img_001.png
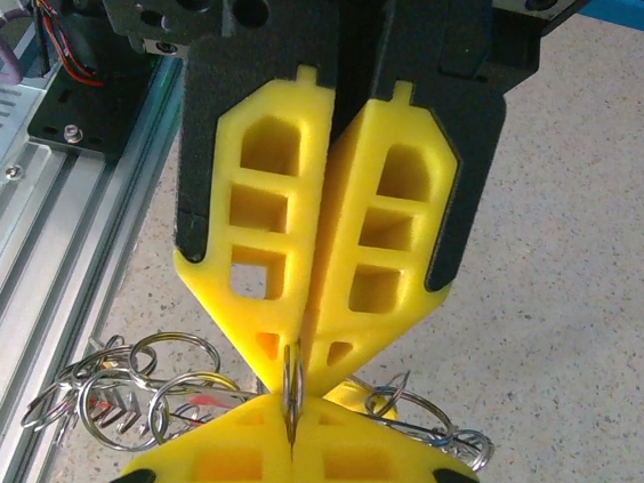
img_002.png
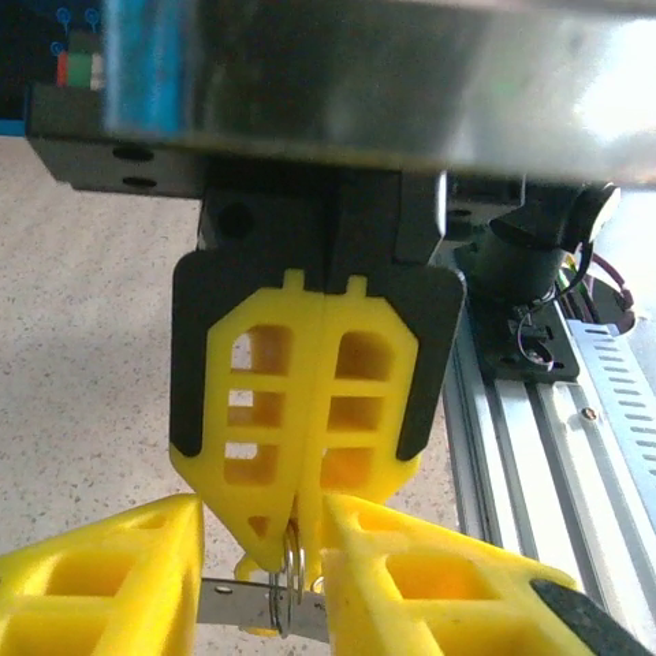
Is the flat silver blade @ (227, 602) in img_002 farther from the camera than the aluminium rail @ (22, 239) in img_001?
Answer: Nope.
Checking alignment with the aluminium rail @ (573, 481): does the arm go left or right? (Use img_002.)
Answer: Right.
